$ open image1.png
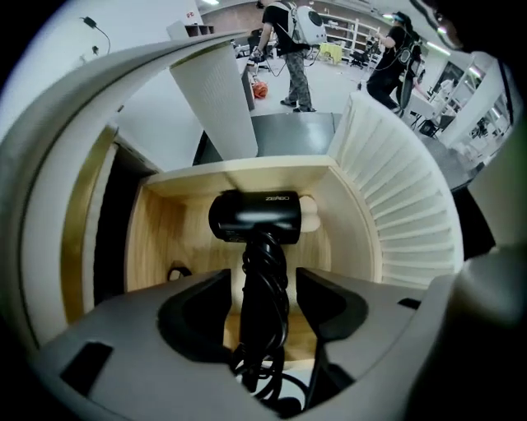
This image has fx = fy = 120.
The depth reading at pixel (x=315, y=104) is 1313 millimetres.
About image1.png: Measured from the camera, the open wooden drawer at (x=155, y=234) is 172 millimetres away.
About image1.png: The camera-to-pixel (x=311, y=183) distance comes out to 162 millimetres.
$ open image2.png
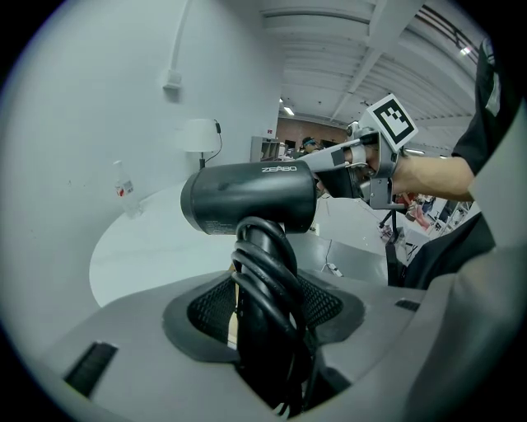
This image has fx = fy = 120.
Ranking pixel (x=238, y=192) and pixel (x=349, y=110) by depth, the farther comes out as pixel (x=349, y=110).
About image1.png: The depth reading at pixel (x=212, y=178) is 146 millimetres.
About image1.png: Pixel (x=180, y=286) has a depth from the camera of 60 millimetres.
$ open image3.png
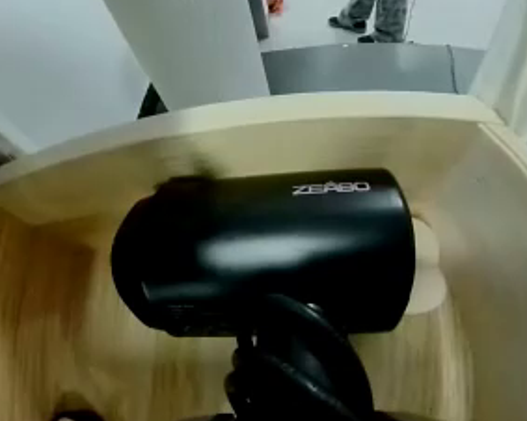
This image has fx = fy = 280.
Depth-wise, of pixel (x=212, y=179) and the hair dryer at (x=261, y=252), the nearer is the hair dryer at (x=261, y=252).
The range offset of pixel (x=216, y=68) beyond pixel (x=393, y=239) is 552 millimetres.
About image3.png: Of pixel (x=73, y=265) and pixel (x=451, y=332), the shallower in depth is pixel (x=451, y=332).
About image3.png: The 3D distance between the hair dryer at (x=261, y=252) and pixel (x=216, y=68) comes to 652 millimetres.
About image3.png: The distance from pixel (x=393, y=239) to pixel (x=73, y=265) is 226 millimetres.
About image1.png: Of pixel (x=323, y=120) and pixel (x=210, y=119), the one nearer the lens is pixel (x=210, y=119).
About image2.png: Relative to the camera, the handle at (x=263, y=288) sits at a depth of 88 millimetres.
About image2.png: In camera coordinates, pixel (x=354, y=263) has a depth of 1198 millimetres.
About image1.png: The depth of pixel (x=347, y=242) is 135 millimetres.
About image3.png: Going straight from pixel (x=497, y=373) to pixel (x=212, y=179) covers 176 millimetres.
